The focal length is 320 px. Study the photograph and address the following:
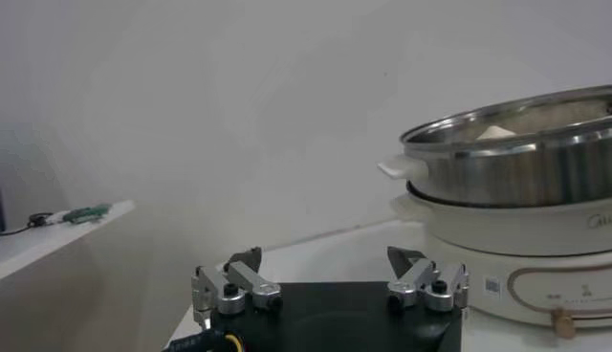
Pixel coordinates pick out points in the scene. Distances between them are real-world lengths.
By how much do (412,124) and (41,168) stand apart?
87.2 centimetres

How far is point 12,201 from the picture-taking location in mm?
760

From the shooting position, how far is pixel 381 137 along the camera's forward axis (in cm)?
70.9

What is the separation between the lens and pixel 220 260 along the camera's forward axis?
2.600ft

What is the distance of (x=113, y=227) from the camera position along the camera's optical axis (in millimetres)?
774

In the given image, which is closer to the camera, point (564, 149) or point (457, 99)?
point (564, 149)

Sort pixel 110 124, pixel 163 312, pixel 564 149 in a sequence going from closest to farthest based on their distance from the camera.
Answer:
pixel 564 149, pixel 110 124, pixel 163 312

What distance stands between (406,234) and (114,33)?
75.2cm

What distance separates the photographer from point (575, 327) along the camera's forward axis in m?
0.33

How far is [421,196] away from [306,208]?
1.255ft

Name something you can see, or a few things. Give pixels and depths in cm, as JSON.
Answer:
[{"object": "steamer", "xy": [516, 172], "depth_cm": 30.6}]

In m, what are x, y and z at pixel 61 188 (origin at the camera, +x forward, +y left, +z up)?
(0.754, 0.590, -0.019)

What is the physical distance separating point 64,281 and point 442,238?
92.2 cm

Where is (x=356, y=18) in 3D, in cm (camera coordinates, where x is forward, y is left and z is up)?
(65.3, -10.4, 33.7)

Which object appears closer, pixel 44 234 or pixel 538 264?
pixel 538 264

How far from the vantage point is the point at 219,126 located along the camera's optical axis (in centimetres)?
71.2

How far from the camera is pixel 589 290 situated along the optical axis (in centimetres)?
30.8

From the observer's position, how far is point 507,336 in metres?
0.35
